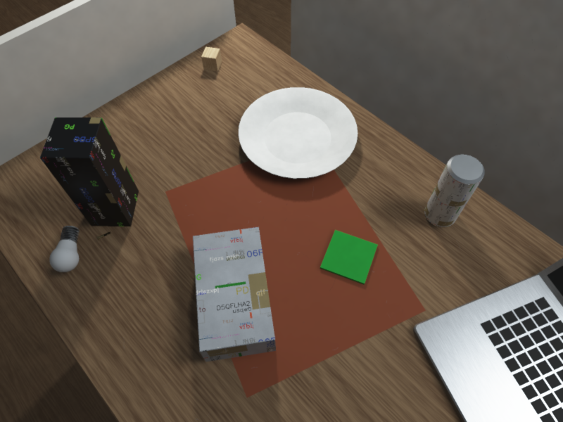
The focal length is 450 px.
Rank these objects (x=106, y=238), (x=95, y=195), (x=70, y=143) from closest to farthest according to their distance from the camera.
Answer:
1. (x=70, y=143)
2. (x=95, y=195)
3. (x=106, y=238)

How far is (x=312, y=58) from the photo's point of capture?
3.928 ft

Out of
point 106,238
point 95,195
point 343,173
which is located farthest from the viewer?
point 343,173

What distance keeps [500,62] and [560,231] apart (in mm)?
382

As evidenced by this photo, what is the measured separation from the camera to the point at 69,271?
2.306 feet

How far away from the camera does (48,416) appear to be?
1.468 metres

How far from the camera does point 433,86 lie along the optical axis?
0.951 meters

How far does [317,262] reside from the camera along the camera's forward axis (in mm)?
720

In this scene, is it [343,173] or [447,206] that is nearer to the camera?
[447,206]

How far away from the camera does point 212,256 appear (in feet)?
2.176

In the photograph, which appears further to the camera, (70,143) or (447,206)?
(447,206)

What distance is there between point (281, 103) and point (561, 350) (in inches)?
24.30

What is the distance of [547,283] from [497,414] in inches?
8.55

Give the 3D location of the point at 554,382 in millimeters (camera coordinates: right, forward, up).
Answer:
(370, 610, -232)

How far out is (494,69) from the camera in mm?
821

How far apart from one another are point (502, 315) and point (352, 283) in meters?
0.220

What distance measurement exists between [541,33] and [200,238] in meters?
0.629

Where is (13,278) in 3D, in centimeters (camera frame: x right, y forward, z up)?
(-102.0, 171.9, -25.9)

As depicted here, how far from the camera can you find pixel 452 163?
653mm

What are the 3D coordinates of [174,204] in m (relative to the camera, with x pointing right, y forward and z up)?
(-0.184, 0.780, 0.012)

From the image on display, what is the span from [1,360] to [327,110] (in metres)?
1.448

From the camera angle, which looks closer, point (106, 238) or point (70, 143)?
point (70, 143)

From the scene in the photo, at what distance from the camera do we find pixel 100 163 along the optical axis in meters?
0.634
